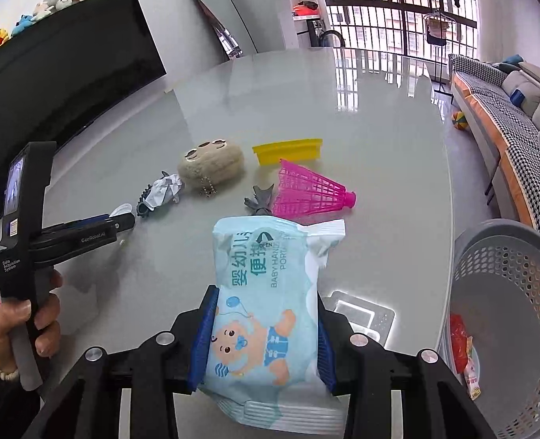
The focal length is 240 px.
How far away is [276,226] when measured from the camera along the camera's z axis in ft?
0.38

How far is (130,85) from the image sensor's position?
1.19 metres

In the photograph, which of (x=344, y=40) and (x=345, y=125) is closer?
(x=345, y=125)

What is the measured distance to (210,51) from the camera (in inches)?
68.64

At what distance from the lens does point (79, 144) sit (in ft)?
3.40

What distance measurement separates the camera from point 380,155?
0.26 metres

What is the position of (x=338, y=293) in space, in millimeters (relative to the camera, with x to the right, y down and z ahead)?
(48, 51, 160)

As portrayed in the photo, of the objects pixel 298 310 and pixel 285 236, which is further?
pixel 285 236

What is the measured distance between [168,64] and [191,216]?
179.4cm

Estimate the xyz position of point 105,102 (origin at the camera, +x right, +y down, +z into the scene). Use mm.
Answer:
(-961, -716, 1074)

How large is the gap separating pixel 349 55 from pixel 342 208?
2.443 ft

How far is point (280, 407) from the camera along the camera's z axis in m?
0.07

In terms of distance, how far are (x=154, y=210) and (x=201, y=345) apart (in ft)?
0.74

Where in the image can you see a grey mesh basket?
(529,324)

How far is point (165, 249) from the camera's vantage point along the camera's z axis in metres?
0.22

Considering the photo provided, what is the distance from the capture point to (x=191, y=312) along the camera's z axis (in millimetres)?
91

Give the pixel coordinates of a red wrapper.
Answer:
(462, 343)

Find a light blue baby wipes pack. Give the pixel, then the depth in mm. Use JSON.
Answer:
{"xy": [268, 308], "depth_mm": 95}

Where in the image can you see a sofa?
(517, 126)

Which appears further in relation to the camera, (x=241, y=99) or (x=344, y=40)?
(x=344, y=40)

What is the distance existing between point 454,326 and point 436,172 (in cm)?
23.7
